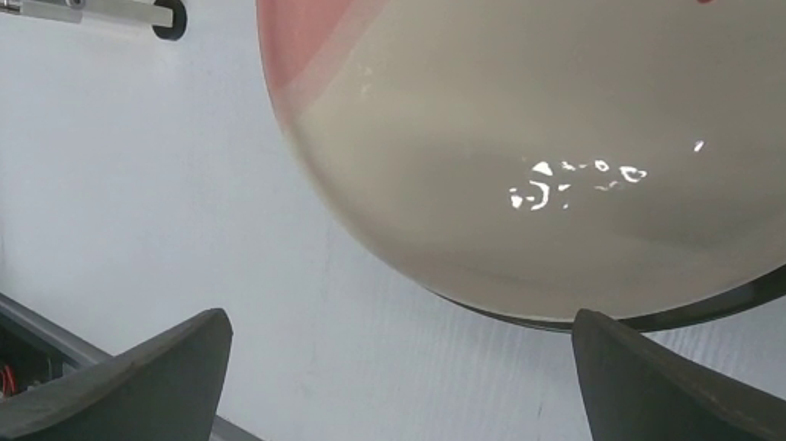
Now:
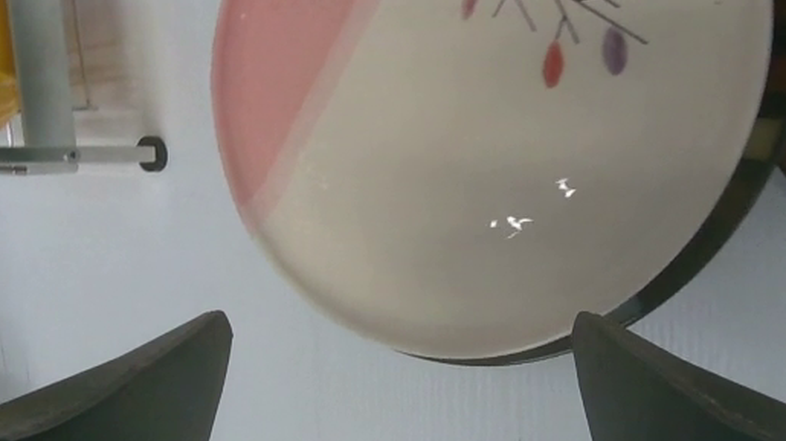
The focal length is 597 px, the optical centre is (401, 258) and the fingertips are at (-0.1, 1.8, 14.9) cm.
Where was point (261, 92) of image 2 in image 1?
out of view
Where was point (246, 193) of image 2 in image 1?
[282, 77]
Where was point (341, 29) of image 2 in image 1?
out of view
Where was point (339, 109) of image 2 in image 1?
out of view
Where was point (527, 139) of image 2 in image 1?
[652, 67]
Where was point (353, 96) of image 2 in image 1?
out of view
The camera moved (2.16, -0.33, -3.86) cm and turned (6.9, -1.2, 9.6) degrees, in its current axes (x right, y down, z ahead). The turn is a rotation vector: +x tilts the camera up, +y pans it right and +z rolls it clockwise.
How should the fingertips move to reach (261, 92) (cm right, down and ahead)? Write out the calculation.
Same point in image 1: out of view, so can't triangulate
Estimated depth ~ 26.1 cm
Right of the camera = (x - centre x) * depth / focal length = (261 - 401) * 26.1 / 597 = -6.1 cm
Down from the camera = (y - centre y) * depth / focal length = (92 - 258) * 26.1 / 597 = -7.3 cm
From the fingertips = (right, down, depth) - fingertips = (-6.1, -7.3, 26.1) - (-0.1, 1.8, 14.9) = (-6.0, -9.1, 11.2) cm
Would closing now pinch that exact spot? no
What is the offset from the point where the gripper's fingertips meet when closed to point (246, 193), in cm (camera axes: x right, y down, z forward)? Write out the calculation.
Same point in image 1: (282, 77)
Lens distortion: small
Corrected for the turn = (282, 77) rotated by (-6.9, 1.2, -9.6) degrees = (276, 174)
Shift in x = 276 - 246 = 30 px
Pixels from centre = 276 - 401 = -125 px
Depth = (focal length * move right - pixels from centre * move ahead) / shift = (597 * 2.16 - (-125) * (-3.86)) / 30 = (1289.52 - 482.5) / 30 = 807.02 / 30 = 26.9 cm
Right of the camera = (x - centre x) * depth / focal length = (246 - 401) * 26.9 / 597 = -7.0 cm
Down from the camera = (y - centre y) * depth / focal length = (193 - 258) * 26.9 / 597 = -2.9 cm
From the fingertips = (right, down, depth) - fingertips = (-7.0, -2.9, 26.9) - (-0.1, 1.8, 14.9) = (-6.9, -4.7, 12.0) cm
Would closing now pinch that exact spot? no
